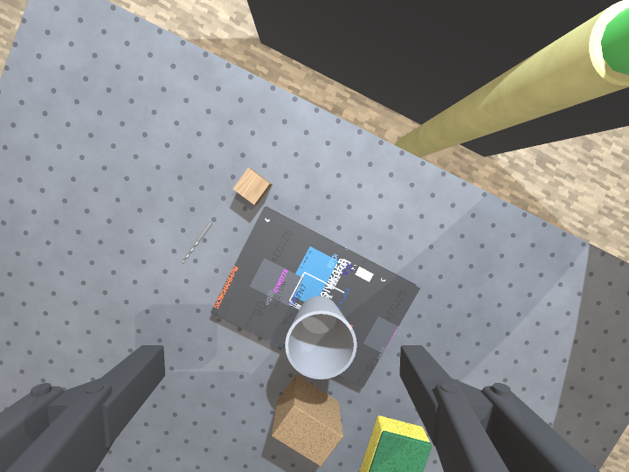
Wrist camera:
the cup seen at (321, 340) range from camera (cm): 39.3
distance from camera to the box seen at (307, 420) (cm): 37.1
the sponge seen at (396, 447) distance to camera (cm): 41.0
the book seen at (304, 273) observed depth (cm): 40.2
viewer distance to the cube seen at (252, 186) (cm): 37.7
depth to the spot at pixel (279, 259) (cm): 40.0
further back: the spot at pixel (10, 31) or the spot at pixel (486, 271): spot at pixel (10, 31)
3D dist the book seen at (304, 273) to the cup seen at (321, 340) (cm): 7.9
